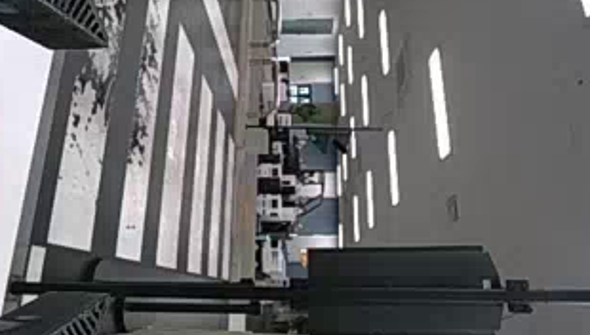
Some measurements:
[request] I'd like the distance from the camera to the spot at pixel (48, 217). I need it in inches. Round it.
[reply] Roughly 71 inches from the viewpoint.
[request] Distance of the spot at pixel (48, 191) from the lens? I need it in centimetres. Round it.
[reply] The camera is 180 centimetres from the spot at pixel (48, 191).
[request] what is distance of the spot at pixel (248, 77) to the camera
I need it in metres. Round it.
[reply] 7.77 metres from the camera.
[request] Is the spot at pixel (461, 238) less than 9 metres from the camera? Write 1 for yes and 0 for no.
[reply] 1
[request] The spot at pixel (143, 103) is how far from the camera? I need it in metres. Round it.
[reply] Somewhere near 2.94 metres.
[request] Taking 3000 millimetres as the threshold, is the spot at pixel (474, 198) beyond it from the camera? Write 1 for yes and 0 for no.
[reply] 1
